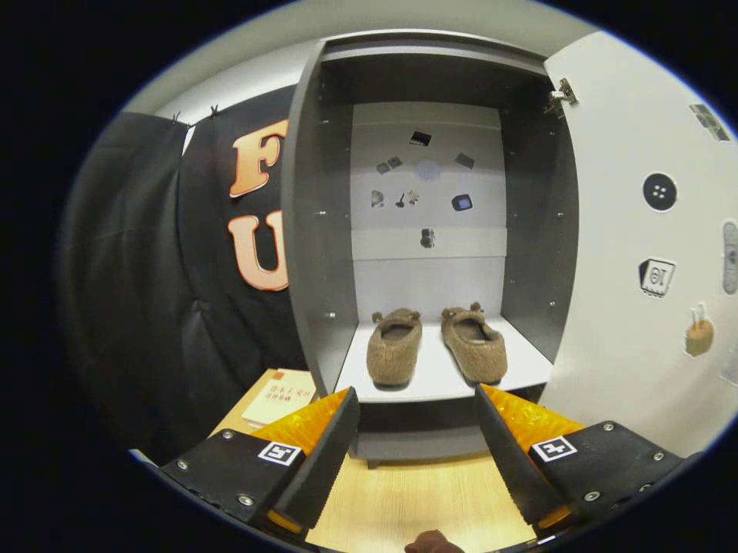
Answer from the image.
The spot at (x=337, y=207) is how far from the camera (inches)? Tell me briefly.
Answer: 15.9 in or so.
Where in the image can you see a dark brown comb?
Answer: I can't tell, because I don't see any dark brown comb.
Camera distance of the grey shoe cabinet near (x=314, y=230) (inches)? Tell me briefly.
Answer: Close to 11.8 in.
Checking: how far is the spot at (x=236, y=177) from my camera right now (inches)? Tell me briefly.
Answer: It's about 27.8 in away.
